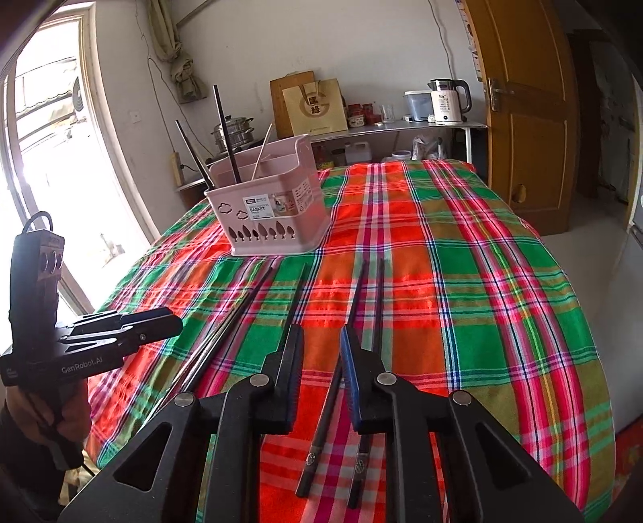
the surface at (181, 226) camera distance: 0.570 metres
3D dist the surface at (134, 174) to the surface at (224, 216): 1.281 metres
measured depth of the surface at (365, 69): 1.148 metres
